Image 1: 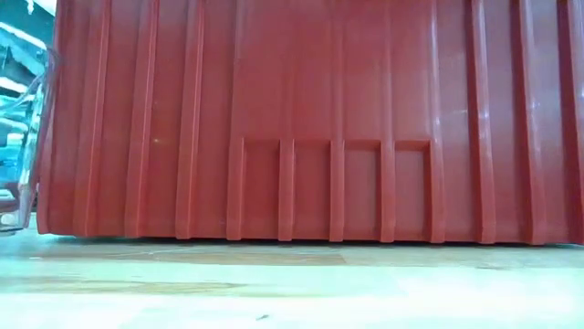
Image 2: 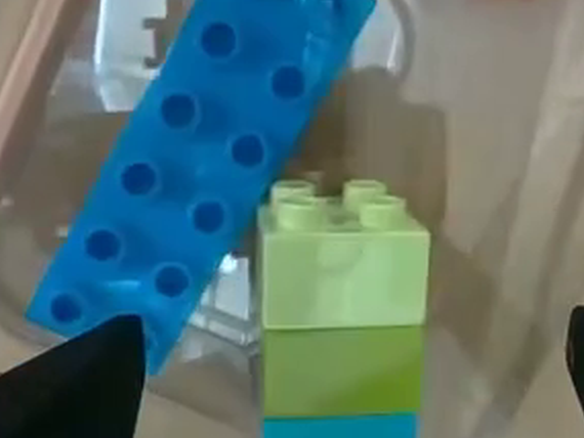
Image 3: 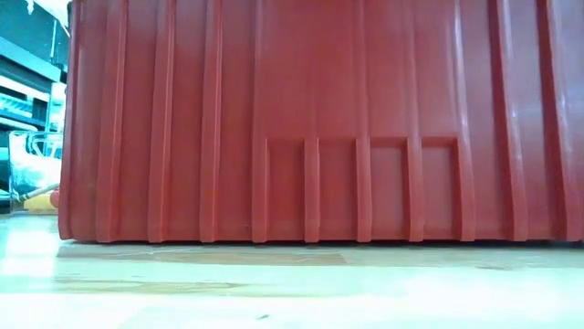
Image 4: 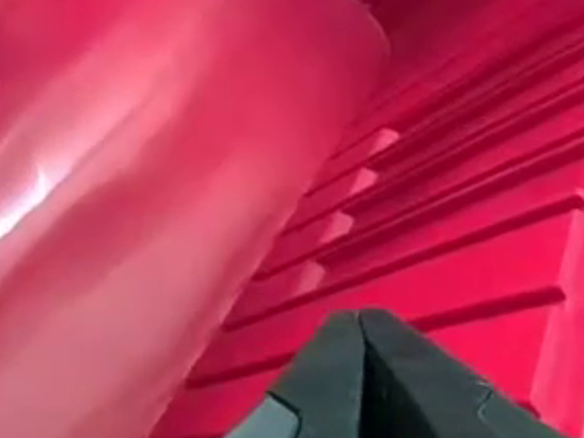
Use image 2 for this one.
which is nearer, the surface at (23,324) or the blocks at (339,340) the blocks at (339,340)
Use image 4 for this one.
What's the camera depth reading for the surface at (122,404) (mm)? 243mm
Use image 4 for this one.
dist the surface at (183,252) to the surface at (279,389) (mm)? 207mm
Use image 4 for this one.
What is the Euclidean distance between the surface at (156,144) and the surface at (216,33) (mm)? 68mm
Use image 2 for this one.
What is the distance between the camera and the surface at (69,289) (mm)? 132mm
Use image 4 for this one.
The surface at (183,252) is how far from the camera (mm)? 277mm
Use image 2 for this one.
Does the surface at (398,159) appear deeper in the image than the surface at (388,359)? yes
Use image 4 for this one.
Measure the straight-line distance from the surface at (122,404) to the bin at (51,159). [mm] 100mm
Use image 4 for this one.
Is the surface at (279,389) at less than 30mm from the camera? no
